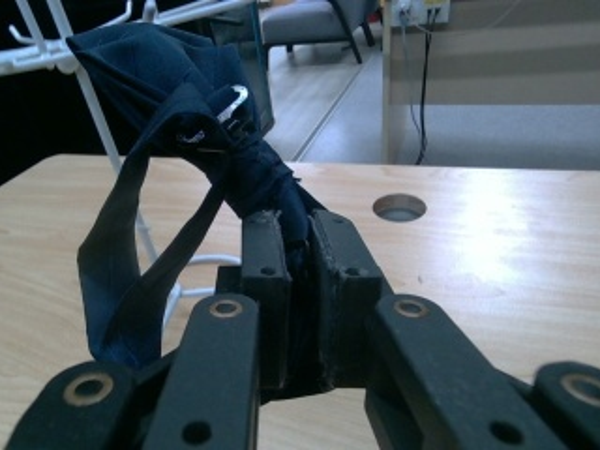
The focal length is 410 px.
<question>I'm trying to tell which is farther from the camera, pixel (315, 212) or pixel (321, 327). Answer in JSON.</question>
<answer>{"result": "pixel (315, 212)"}</answer>
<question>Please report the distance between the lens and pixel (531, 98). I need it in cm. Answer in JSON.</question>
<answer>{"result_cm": 135}</answer>
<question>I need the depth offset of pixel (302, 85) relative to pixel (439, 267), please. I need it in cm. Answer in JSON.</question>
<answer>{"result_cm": 256}</answer>
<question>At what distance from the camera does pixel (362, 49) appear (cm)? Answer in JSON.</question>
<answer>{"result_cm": 344}</answer>
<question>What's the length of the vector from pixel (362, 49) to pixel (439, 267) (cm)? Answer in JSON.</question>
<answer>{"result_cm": 348}</answer>
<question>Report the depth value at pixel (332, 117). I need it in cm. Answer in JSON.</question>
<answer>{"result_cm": 235}</answer>
